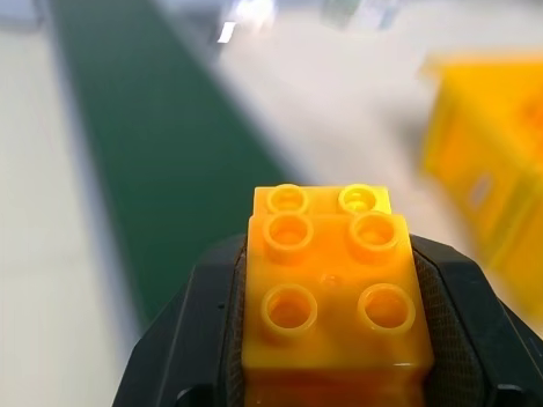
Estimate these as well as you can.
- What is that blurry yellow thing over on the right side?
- It looks like a yellow plastic bin or basket, though it's out of focus.
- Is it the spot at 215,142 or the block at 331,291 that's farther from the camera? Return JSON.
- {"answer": "spot at 215,142"}
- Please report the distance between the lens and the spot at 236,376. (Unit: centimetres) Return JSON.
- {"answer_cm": 6.8}
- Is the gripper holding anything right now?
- Yes, it has orange-yellow toy building blocks between its black fingers.
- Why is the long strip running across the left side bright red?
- It's actually dark green.
